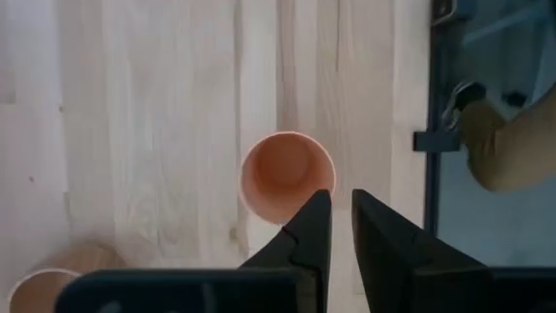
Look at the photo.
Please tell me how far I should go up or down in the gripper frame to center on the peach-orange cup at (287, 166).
90 mm down.
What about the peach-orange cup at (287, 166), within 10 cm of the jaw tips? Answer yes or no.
No.
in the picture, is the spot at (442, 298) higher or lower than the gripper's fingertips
Lower.
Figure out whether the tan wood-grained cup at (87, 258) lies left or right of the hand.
Left.
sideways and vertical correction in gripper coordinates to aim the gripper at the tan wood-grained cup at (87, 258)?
242 mm to the left; 158 mm down.
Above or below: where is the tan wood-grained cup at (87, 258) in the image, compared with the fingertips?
Below.
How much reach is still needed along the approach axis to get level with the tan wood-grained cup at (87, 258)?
165 mm.
